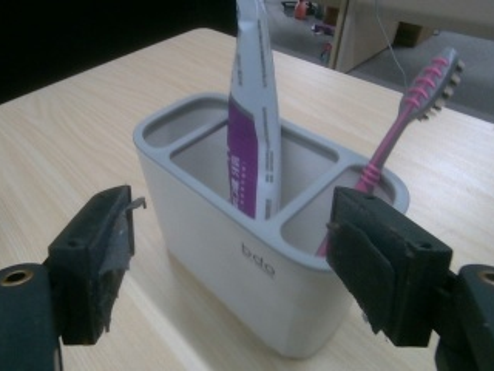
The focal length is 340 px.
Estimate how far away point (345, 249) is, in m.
0.089
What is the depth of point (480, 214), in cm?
28.2
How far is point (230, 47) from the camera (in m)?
0.555
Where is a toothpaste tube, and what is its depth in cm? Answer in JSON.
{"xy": [253, 124], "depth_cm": 18.8}
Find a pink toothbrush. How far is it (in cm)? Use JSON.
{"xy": [426, 96], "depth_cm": 14.1}
